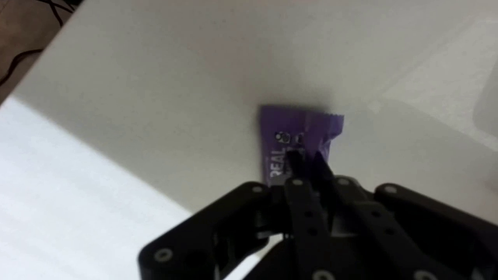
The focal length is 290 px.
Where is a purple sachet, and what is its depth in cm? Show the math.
Position in the image: (286, 120)
Opposite edges: (260, 145), (331, 140)
Apparent size = sqrt((331 - 260)^2 + (145 - 140)^2) = 71 px
True size ≈ 4.2 cm
Depth = focal length * true size / apparent size = 290 * 4.2 / 71 = 17.2 cm
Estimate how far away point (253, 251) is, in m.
0.119
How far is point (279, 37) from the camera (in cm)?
15.3
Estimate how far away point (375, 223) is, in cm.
9.2
